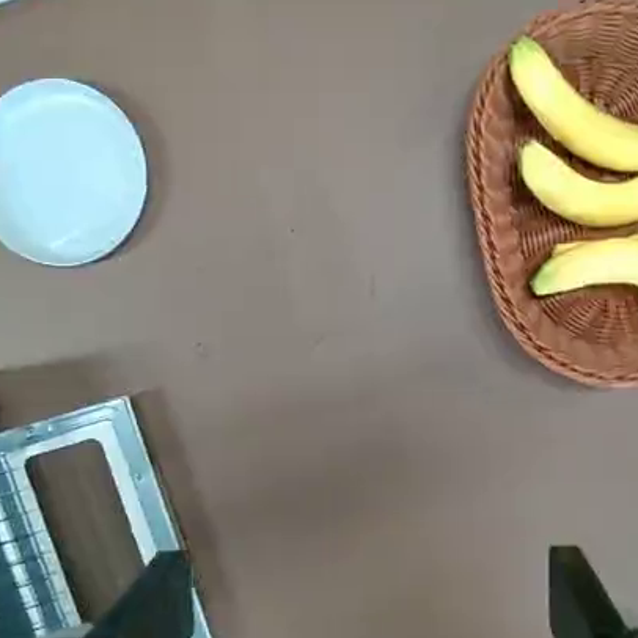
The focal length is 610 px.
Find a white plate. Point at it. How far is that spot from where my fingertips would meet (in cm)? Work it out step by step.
Where the fingertips would meet: pixel (375, 552), depth ≈ 15.6 cm
White plate: pixel (57, 172), depth ≈ 62.2 cm
Ahead = object depth - fingertip depth = 62.2 - 15.6 = 46.6 cm
Right of the fingertips ≈ -35.4 cm
Down from the fingertips ≈ -22.7 cm
Straight-line distance = √(ahead² + right² + down²) = √(46.6² + (-35.4)² + (-22.7)²) = 62.8 cm
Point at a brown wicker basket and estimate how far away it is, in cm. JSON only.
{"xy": [610, 327], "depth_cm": 59.7}
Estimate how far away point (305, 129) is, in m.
0.610
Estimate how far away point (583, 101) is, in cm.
53.1
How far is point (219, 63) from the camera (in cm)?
60.8
